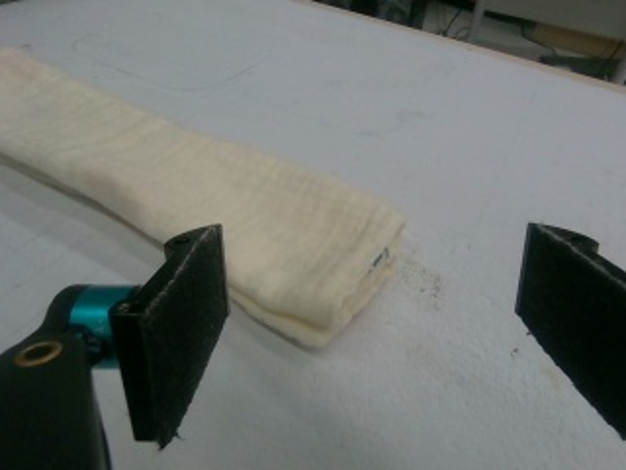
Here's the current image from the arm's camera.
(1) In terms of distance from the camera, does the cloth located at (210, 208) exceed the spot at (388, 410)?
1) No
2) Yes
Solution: 2
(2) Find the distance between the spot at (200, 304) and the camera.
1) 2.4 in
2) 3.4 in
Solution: 2
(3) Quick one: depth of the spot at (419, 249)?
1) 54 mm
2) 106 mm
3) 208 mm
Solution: 3
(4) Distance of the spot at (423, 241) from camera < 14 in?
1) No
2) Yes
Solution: 2
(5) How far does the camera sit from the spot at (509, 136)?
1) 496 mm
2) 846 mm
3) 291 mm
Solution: 3
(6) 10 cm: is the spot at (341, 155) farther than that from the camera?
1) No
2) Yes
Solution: 2
